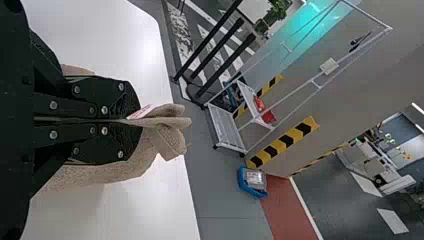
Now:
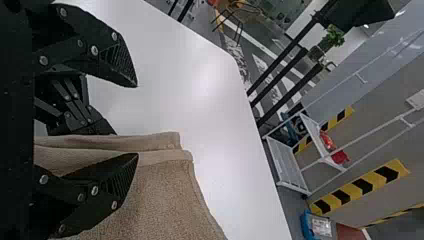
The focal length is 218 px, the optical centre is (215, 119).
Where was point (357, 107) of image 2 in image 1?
[285, 74]
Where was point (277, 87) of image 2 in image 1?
[220, 55]
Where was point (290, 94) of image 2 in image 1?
[229, 61]
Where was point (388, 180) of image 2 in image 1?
[304, 134]
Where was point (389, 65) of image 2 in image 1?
[309, 36]
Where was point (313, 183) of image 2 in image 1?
[249, 142]
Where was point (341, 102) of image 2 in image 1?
[271, 70]
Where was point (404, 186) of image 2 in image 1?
[316, 138]
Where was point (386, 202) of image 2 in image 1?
[304, 153]
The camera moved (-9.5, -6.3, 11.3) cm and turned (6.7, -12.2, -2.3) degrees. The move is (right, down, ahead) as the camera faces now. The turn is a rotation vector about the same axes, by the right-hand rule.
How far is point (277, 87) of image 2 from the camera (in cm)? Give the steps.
Same point in image 1: (220, 55)
Lens distortion: small
With the camera's turn undone = (220, 55) rotated by (-6.7, 12.2, 2.3) degrees = (269, 82)
Parallax in x = 269 - 277 = -8 px, too small to triangulate
Estimated depth ≈ 387.3 cm
